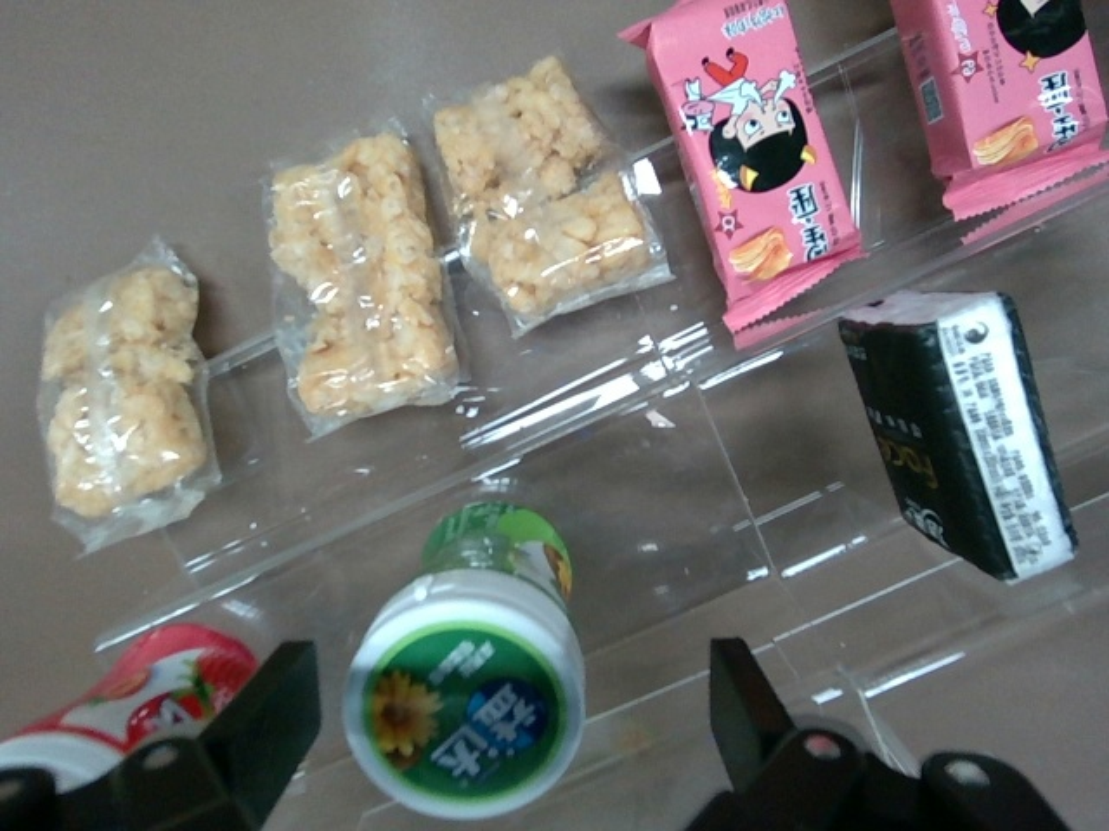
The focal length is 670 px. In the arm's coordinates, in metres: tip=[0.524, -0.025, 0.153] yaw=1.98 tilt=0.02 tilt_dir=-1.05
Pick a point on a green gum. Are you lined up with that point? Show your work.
Green gum: at (463, 702)
Where the gripper would land: (520, 645)
Error right in the picture ≈ -0.011 m
Error up in the picture ≈ -0.008 m
Picture right, in the arm's axes = (cos(yaw), sin(yaw)) = (cos(1.98), sin(1.98)) = (-0.398, 0.917)
Picture up, in the arm's axes = (-sin(yaw), cos(yaw)) = (-0.917, -0.398)
Move = error right × picture right + error up × picture up = -0.011 × (-0.398, 0.917) + (-0.008) × (-0.917, -0.398) = (0.012, -0.007) m
Target = tip + move = (0.524, -0.025) + (0.012, -0.007) = (0.536, -0.032) m
Distance to move = √(0.012² + (-0.007)²) = 0.014 m
Lined up (within 0.02 m)? 0.014 < 0.02, so yes
